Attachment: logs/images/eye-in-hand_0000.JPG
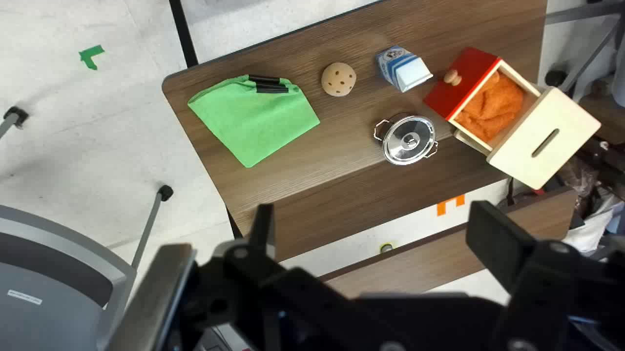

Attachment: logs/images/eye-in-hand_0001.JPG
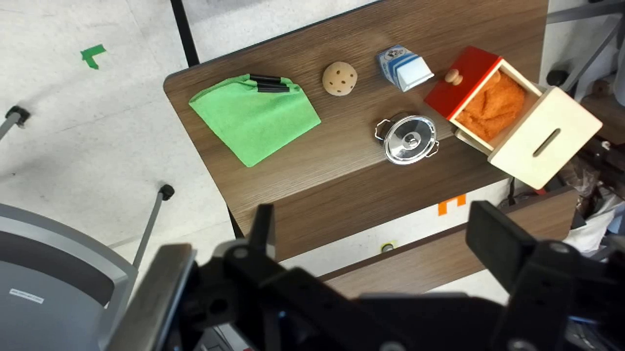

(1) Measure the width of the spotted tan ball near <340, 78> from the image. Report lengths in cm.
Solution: 5.0
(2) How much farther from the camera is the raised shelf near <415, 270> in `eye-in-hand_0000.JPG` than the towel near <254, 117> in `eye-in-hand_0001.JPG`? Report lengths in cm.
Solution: 26.0
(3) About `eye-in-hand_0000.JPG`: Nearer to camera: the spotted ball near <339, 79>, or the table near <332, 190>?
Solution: spotted ball
